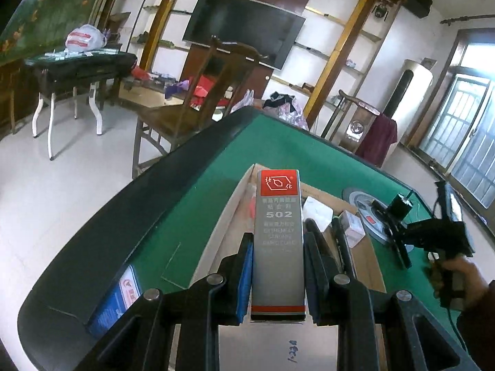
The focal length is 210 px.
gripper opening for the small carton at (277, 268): 1.0 in.
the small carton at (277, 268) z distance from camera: 3.8 in.
